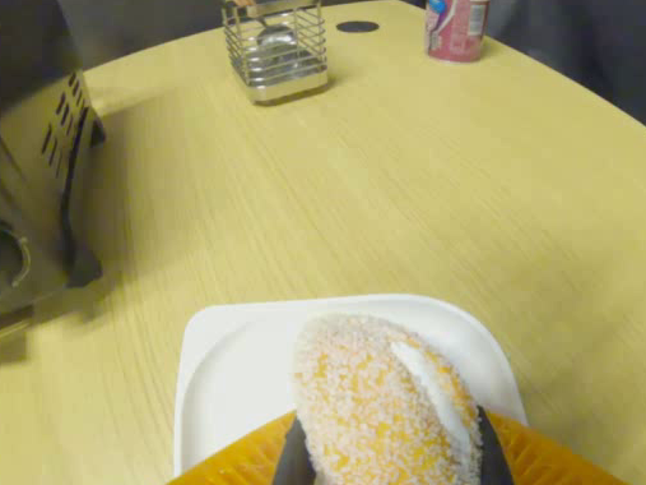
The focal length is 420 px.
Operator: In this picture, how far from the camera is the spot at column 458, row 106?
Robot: about 332 mm
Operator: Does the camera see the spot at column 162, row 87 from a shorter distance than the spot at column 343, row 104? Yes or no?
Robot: no
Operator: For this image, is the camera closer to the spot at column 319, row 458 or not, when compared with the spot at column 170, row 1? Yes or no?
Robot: yes
